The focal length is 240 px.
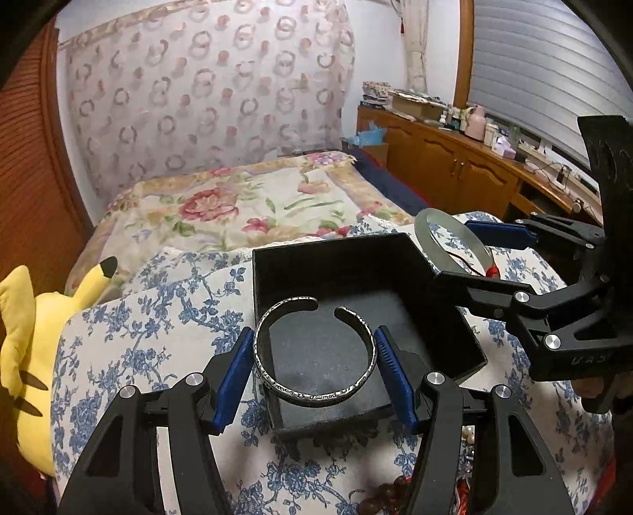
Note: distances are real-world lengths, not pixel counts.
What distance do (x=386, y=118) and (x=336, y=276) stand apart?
1.88 m

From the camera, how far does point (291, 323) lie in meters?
0.20

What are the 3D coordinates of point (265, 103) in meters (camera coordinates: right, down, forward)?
(-0.391, -1.274, 1.520)

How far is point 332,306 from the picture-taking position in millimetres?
210

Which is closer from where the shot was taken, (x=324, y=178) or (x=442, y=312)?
(x=442, y=312)

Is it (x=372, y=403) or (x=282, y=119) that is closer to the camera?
(x=372, y=403)

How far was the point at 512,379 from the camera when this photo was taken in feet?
0.49

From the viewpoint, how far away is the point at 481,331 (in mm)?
190

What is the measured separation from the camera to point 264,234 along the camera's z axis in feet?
2.41

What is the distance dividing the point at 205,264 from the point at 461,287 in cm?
56.7

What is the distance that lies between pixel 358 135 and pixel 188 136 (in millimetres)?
1283

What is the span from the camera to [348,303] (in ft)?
0.70

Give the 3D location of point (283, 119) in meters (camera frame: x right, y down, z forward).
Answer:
(-0.262, -1.194, 1.667)

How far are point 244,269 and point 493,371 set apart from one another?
26.0 centimetres

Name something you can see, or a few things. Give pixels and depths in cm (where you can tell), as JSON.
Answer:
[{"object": "silver open cuff bracelet", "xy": [276, 386]}, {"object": "floral spread", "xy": [245, 202], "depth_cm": 90.4}, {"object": "blue-flowered white cloth", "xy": [158, 300], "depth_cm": 20.6}, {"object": "cluttered wooden cabinet", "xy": [454, 158], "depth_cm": 117.8}, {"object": "yellow plush toy", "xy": [31, 337]}, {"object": "open black box", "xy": [328, 261], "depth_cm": 19.5}]

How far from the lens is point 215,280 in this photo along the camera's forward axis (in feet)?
0.75

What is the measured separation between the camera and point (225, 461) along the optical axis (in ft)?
0.38

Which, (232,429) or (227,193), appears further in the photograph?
(227,193)
